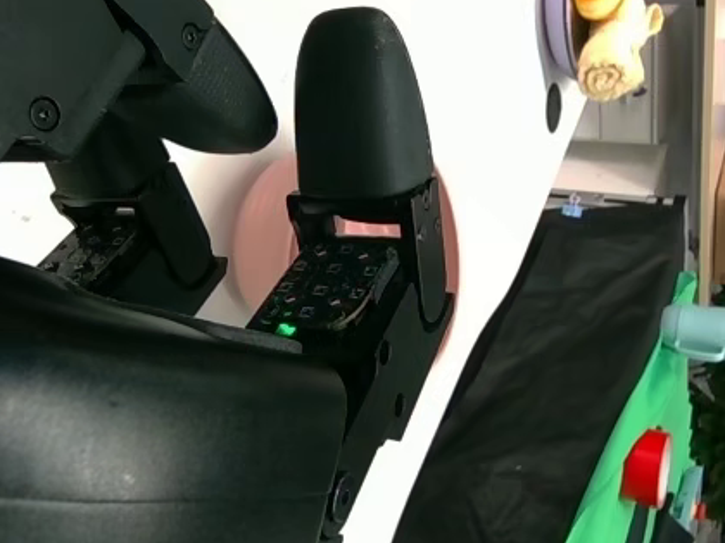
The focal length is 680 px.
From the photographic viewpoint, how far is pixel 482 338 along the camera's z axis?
3.348 ft

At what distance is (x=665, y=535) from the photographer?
1.27 meters

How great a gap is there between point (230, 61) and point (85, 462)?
62mm

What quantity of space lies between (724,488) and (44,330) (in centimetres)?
407.7

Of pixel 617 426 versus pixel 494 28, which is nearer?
pixel 494 28

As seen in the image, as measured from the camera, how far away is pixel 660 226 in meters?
1.03

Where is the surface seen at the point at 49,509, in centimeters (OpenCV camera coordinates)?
(-2.9, 2.2, 6.4)

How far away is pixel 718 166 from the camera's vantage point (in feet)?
5.84

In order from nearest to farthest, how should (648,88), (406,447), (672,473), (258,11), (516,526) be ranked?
(258,11), (406,447), (516,526), (672,473), (648,88)

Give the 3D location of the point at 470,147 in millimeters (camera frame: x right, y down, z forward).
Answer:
(93, -108, 587)

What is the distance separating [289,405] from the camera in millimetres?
87

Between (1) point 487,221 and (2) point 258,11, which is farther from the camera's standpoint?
(1) point 487,221

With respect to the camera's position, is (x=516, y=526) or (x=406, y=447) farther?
(x=516, y=526)

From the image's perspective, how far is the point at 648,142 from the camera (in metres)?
1.77

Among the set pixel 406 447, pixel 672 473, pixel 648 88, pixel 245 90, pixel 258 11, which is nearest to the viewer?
pixel 245 90

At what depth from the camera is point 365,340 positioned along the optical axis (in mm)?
119

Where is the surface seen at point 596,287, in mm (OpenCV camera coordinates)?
(345, 22, 1010)

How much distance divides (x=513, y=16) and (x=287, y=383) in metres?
0.61

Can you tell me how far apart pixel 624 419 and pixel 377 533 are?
0.47m

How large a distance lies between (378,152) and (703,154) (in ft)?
5.82

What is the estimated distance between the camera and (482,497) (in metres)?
0.87

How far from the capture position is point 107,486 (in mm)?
68

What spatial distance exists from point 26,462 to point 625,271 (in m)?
1.04
